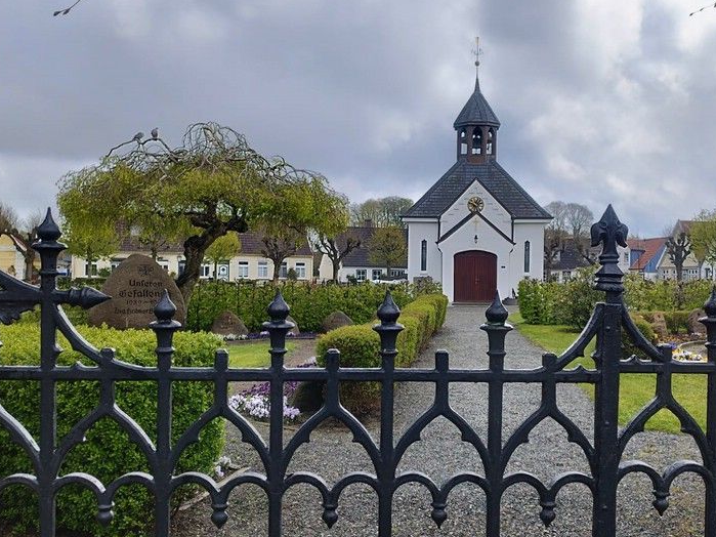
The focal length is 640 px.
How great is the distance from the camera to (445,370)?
2055 millimetres

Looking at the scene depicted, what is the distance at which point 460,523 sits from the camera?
4909 millimetres

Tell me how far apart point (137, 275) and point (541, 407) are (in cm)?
940

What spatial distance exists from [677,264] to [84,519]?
3271 cm

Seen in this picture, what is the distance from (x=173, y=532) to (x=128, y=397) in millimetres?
1205

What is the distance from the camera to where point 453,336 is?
1799 cm

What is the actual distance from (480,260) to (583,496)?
29.3 metres

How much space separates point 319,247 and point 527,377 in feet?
120

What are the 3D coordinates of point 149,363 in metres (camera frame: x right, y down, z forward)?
(-1.48, 0.68, 4.73)

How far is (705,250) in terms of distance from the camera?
4013 centimetres

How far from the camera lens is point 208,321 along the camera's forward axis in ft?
66.6

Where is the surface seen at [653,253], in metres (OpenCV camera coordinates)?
(32.37, -1.65, 67.01)

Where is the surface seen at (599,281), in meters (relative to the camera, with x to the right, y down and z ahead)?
(0.81, 0.04, 2.06)

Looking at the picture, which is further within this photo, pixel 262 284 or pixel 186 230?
pixel 262 284

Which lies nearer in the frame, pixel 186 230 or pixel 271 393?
pixel 271 393

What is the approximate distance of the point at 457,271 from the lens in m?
34.3

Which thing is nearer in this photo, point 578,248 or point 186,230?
point 186,230

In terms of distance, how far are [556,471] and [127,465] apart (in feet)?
12.7

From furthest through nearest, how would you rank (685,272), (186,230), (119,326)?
(685,272)
(186,230)
(119,326)

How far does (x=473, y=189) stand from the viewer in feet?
114

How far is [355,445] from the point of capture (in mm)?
7110

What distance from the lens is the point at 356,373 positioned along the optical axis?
6.99 ft

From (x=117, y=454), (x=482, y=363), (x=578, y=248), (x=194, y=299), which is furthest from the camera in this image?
(x=578, y=248)
